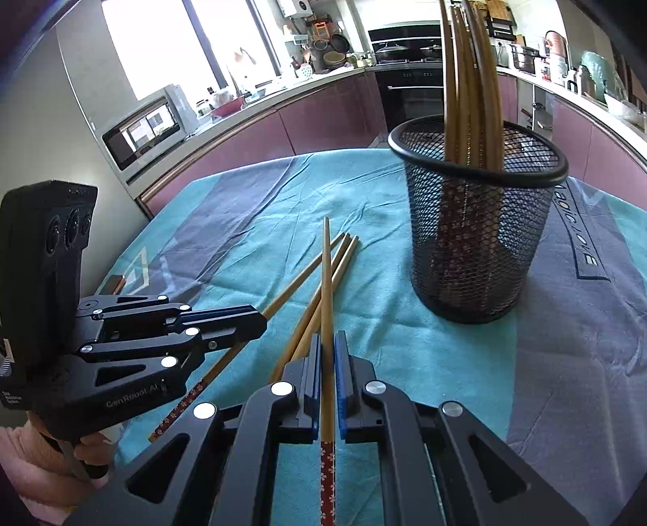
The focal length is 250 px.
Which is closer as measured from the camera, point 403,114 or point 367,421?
point 367,421

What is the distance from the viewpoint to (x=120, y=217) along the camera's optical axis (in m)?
0.421

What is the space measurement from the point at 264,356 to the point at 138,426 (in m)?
0.136

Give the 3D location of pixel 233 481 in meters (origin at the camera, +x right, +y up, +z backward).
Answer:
(-0.022, -0.048, -0.041)

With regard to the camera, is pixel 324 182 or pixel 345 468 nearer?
pixel 345 468

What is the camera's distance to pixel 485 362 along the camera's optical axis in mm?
111

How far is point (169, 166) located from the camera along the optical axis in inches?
22.53

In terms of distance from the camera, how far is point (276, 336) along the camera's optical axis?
0.535 ft

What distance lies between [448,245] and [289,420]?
0.316 ft

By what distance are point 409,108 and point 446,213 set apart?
2.329 metres

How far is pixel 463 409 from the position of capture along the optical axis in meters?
0.064

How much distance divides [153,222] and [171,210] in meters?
0.050

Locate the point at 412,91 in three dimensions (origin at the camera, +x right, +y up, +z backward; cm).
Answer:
(74.5, 162.0, -157.9)

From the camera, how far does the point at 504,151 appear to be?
9.4 cm

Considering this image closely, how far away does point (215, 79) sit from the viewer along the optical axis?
1.171m

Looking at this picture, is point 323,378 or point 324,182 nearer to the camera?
point 323,378

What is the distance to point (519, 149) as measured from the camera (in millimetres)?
91
